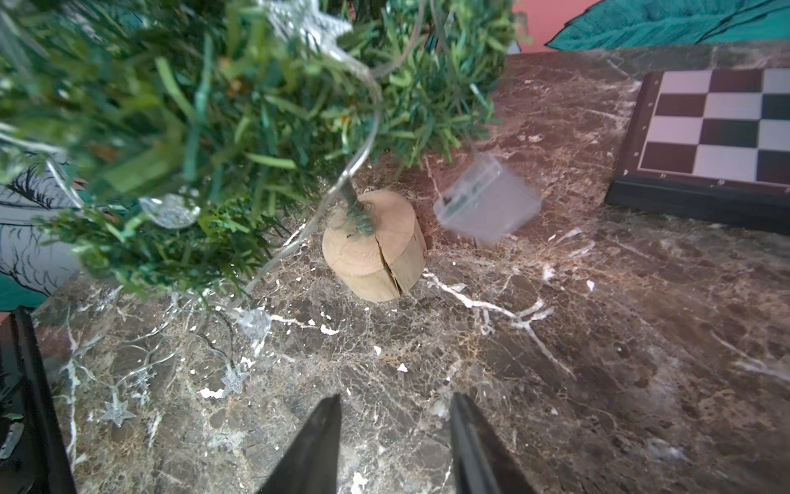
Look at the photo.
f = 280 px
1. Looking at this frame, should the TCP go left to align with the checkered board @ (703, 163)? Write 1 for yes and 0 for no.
0
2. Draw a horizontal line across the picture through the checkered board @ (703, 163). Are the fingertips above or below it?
The fingertips appear below the checkered board @ (703, 163) in the picture.
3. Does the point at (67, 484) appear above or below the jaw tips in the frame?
The point at (67, 484) appears below the jaw tips in the frame.
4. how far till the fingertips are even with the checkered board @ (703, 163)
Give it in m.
0.157 meters from the fingertips.
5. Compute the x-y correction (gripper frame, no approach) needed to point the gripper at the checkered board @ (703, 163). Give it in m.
Go 0.237 meters right and 0.051 meters up.
